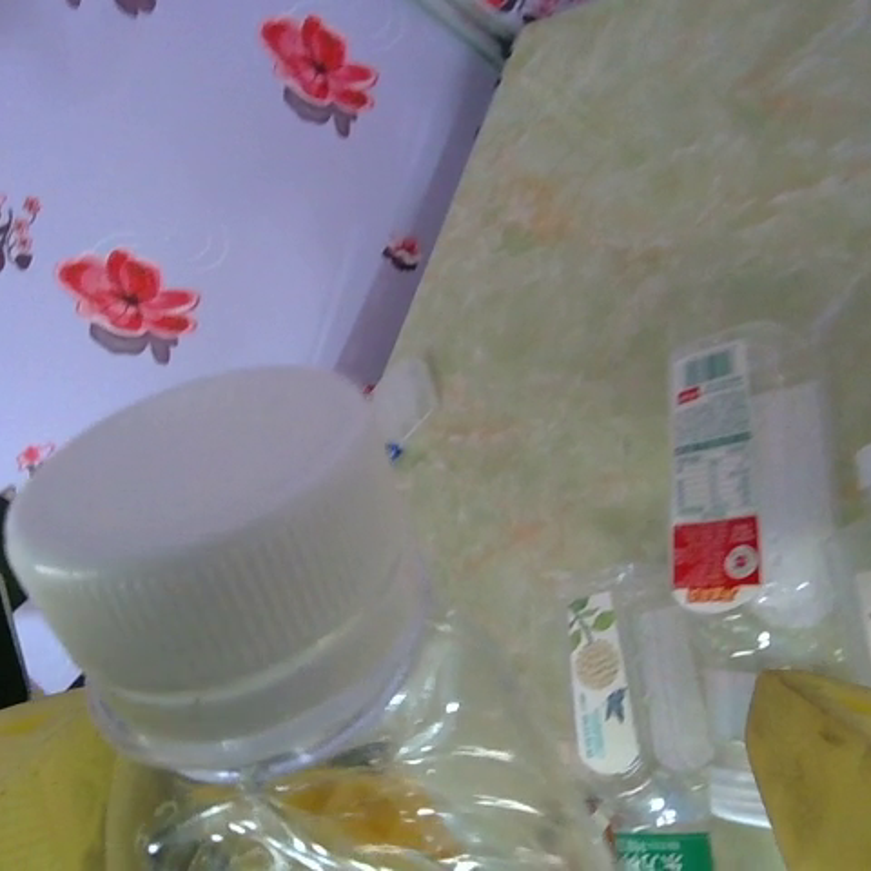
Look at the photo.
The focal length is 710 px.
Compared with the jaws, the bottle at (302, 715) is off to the left.
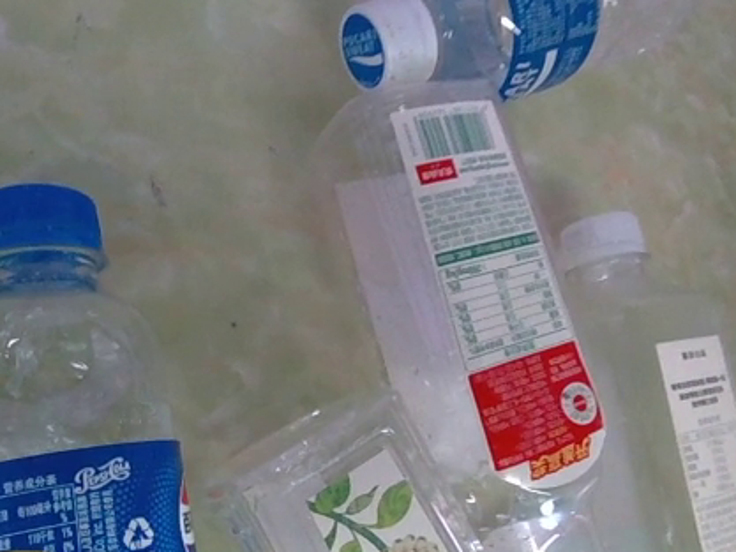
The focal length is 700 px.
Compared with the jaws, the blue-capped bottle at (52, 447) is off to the left.
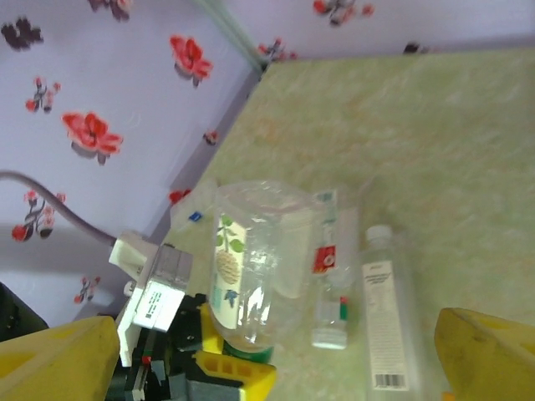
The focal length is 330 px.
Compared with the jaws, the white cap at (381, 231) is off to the right.
